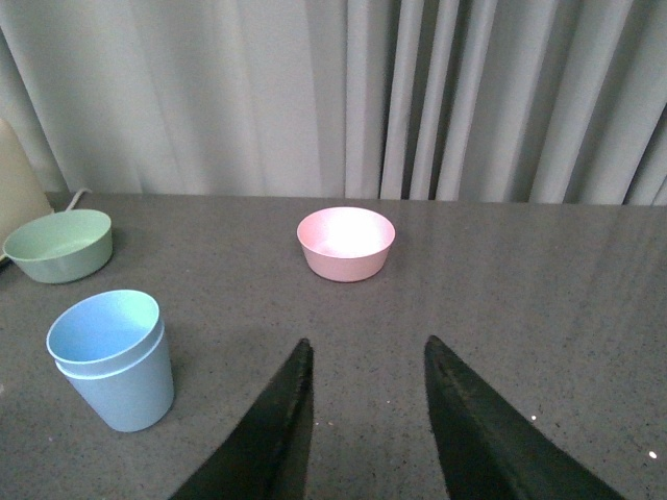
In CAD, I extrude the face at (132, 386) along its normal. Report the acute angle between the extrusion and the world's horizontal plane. 6°
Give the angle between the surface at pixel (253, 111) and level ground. 85°
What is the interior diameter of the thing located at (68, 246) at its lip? 12 cm
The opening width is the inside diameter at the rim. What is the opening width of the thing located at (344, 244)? 11 cm
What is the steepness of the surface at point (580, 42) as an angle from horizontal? 89°
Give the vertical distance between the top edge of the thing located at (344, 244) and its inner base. 4 cm
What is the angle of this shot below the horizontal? 33°
